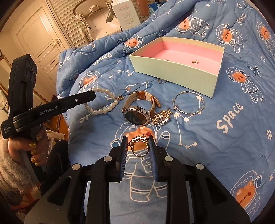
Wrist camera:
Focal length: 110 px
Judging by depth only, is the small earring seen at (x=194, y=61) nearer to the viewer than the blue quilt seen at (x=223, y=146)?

No.

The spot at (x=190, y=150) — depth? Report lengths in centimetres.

I'd say 11.8 cm.

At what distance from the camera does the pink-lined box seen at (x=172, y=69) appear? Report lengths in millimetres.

That's 174 mm.

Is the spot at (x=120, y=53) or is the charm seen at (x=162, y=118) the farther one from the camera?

I'd go with the spot at (x=120, y=53).

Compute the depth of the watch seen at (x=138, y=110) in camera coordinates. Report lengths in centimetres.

About 14.9 cm.

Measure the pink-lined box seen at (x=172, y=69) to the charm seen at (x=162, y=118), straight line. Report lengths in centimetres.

9.2 cm or so.

